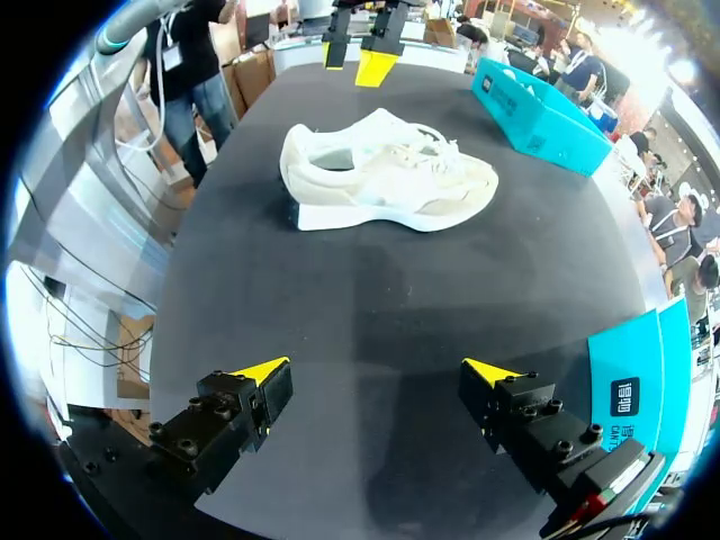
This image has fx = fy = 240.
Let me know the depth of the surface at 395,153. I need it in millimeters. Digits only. 216
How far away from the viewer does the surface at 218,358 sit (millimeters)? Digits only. 221
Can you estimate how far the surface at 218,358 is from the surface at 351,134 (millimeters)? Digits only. 309
